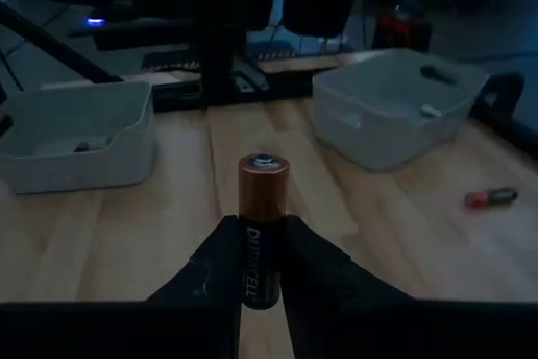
### Seen from the camera, does the upright Duracell battery located at (263, 229) have to move closer or farther to get over to the tray located at (402, 88)?
Options: closer | farther
farther

### Going by the photo, to move the upright Duracell battery located at (263, 229) to where the tray located at (402, 88) is, would you go right or left?
Options: left | right
right

### The direction from the upright Duracell battery located at (263, 229) to the tray located at (402, 88) in the image: down or up?
Options: down | up
up

